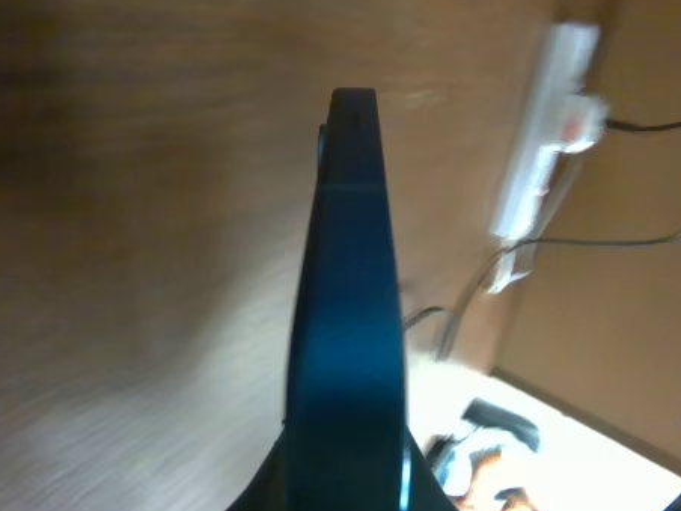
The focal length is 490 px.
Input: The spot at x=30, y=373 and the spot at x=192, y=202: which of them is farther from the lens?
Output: the spot at x=192, y=202
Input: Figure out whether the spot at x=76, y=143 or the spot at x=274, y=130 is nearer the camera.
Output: the spot at x=76, y=143
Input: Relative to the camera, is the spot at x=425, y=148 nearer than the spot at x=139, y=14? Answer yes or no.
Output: no
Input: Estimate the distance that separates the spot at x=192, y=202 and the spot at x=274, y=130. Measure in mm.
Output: 39 millimetres
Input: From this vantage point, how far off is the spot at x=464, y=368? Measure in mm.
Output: 672 millimetres
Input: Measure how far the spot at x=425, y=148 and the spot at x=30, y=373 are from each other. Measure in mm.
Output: 216 millimetres
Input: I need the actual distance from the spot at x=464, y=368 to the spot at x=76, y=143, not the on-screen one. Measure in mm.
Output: 634 millimetres
